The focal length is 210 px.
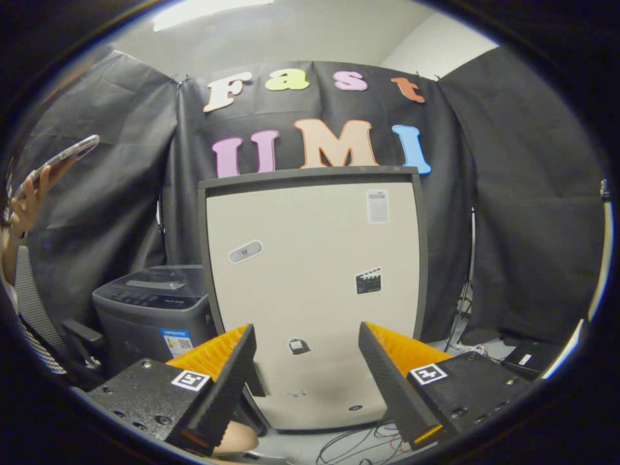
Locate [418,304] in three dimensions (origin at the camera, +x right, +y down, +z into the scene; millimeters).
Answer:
(192, 143, 317)

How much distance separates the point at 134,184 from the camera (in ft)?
1.954

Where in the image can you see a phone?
[64,155]

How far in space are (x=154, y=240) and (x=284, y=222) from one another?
2.452ft

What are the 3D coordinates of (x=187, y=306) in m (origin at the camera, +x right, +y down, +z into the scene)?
(-0.240, 0.164, 0.341)

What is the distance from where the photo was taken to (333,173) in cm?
30.5

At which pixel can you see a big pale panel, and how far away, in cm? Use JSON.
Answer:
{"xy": [310, 258], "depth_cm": 31.2}

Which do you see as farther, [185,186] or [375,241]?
[185,186]

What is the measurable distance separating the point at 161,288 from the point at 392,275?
20.18 inches

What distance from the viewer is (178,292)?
0.394 metres

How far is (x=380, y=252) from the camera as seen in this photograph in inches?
12.44

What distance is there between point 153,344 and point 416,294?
538 mm

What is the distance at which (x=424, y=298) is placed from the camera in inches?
12.50

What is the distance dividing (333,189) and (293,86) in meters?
0.914

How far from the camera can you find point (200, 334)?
310 millimetres

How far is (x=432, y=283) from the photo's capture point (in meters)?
0.849

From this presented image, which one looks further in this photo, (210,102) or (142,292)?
(210,102)

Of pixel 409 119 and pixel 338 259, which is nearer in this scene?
pixel 338 259

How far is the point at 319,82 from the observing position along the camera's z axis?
0.814 m

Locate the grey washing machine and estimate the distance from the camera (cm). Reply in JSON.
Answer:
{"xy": [148, 322], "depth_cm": 29.2}

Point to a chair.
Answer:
(35, 310)
